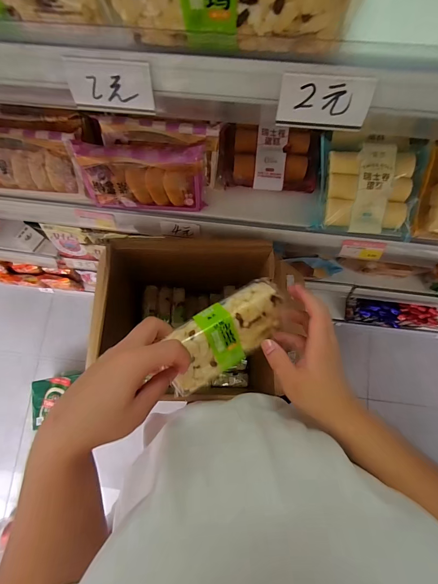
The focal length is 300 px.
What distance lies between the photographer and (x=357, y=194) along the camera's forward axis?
452 millimetres

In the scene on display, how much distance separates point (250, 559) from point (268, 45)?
1.134ft

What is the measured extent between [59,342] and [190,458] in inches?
57.72

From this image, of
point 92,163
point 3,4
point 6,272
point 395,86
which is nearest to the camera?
point 3,4

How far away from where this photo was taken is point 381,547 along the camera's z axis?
19.9 cm

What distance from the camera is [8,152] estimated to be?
0.468m

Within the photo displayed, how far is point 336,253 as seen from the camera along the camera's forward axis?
1.741ft

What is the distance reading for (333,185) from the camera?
18.18 inches

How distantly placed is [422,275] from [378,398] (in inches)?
32.28

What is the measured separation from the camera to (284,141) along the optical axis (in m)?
0.477

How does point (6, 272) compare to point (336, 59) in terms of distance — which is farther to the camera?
point (6, 272)

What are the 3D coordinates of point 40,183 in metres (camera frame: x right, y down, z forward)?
(-0.289, -0.176, 0.492)

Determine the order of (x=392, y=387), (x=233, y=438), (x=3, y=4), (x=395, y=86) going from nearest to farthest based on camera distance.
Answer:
(x=3, y=4) → (x=395, y=86) → (x=233, y=438) → (x=392, y=387)

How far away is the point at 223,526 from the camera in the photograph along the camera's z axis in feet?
0.703

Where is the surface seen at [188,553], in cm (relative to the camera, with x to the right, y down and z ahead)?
(-2.0, 17.0, 19.8)

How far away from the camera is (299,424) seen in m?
0.374

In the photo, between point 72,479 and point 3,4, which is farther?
point 72,479

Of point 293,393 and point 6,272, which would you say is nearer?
point 293,393

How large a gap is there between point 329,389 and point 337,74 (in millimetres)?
291

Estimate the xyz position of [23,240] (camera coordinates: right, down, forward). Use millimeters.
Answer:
(-578, -153, 898)

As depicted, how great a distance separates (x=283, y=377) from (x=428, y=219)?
0.344 m

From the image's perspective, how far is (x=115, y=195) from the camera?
0.490m

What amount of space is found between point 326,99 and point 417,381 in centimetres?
150.4
